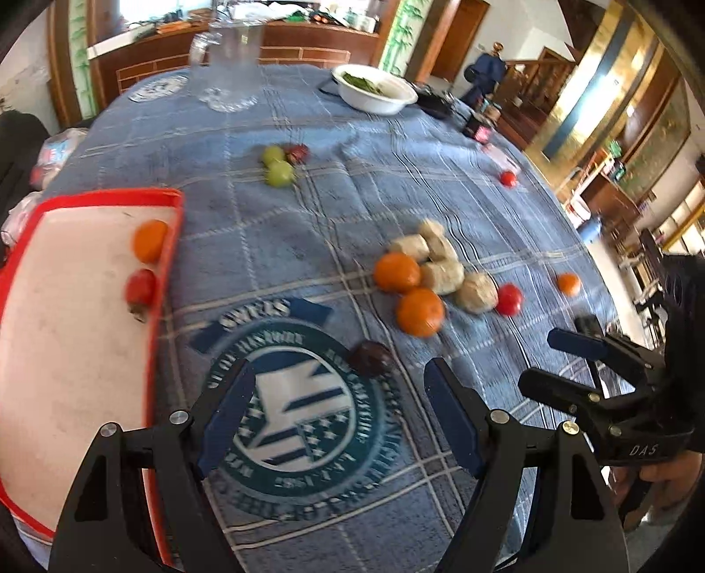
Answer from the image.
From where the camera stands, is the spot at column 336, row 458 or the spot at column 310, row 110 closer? spot at column 336, row 458
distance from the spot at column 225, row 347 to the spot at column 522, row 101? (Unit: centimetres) 403.0
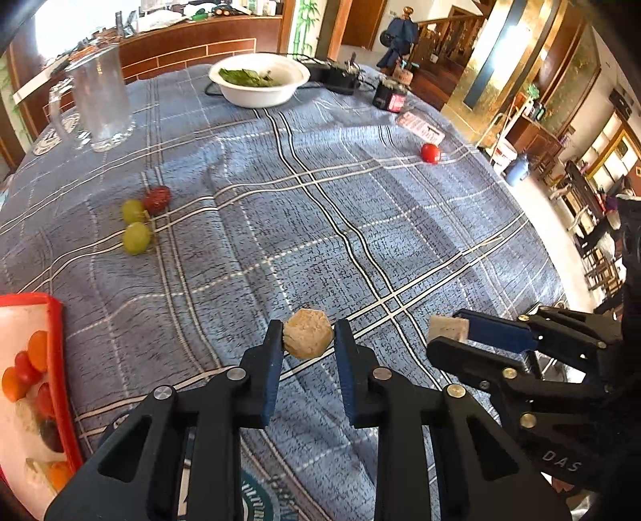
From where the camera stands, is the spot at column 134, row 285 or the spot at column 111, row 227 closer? spot at column 134, row 285
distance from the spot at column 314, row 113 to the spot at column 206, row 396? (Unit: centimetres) 34.2
